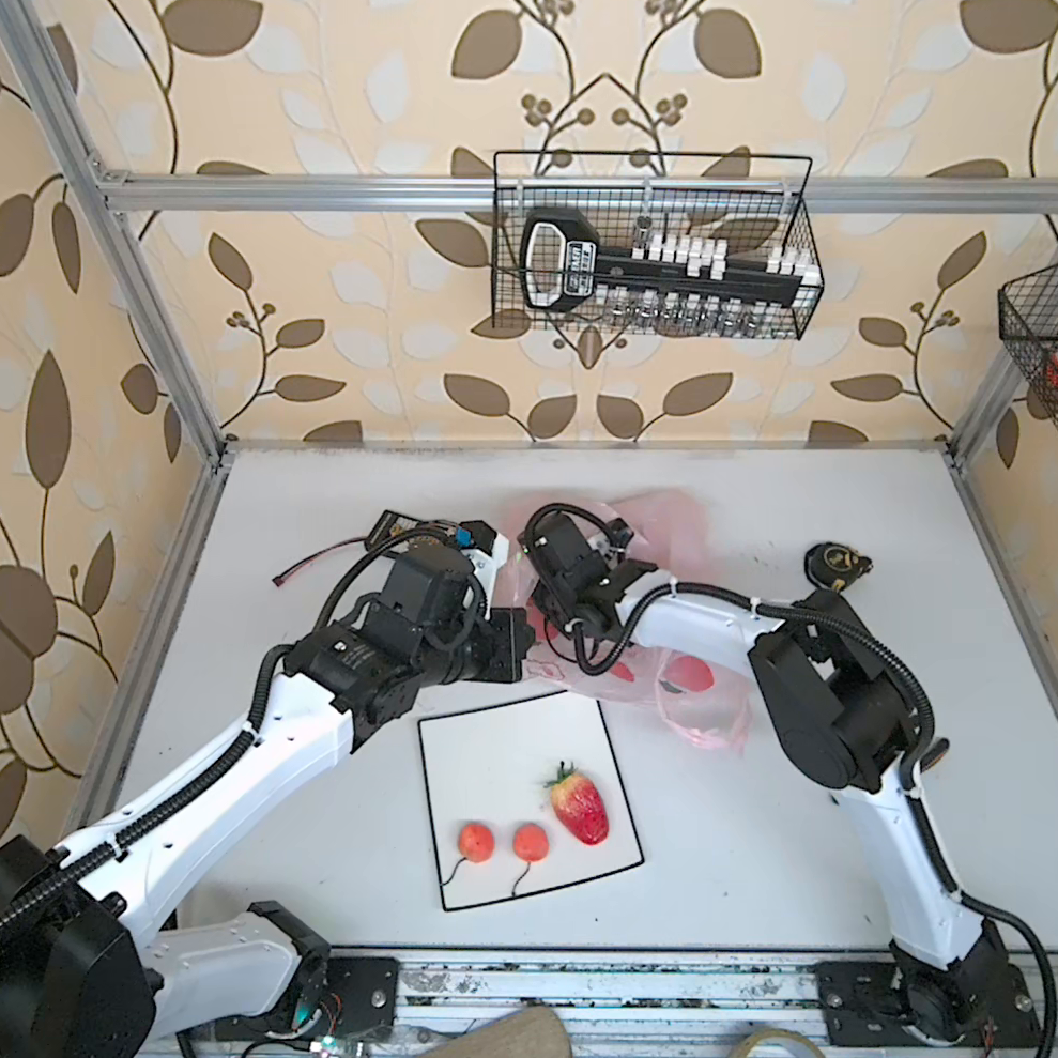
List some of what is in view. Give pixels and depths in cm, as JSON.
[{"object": "red fake strawberry", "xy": [581, 809], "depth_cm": 82.8}, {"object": "small red fake cherry", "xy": [531, 841], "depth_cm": 81.5}]
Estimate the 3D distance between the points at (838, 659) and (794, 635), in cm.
4.8
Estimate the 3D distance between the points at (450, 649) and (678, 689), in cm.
33.6
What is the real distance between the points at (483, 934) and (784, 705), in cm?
43.3
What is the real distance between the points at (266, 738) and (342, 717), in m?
0.050
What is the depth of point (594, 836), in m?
0.824
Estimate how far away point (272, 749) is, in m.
0.502
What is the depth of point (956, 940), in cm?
63.4
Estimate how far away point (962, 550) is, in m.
1.104
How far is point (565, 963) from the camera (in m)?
0.781
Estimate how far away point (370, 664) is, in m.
0.569
